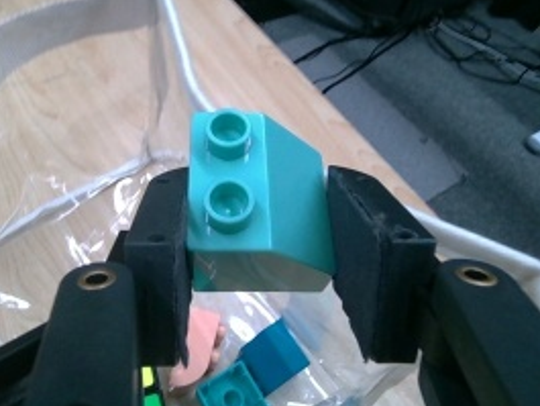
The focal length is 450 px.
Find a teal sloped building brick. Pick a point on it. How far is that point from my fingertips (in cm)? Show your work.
Where the fingertips would meet: pixel (258, 197), depth ≈ 11.2 cm
Teal sloped building brick: pixel (255, 198), depth ≈ 8.6 cm
Forward = object depth - fingertip depth = 8.6 - 11.2 = -2.6 cm
Right of the fingertips ≈ -0.3 cm
Down from the fingertips ≈ -0.1 cm
Total distance = sqrt(forward^2 + right^2 + down^2) = sqrt((-2.6)^2 + (-0.3)^2 + (-0.1)^2) = 2.6 cm
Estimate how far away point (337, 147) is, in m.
0.412
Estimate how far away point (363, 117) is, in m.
1.346
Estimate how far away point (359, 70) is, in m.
1.471
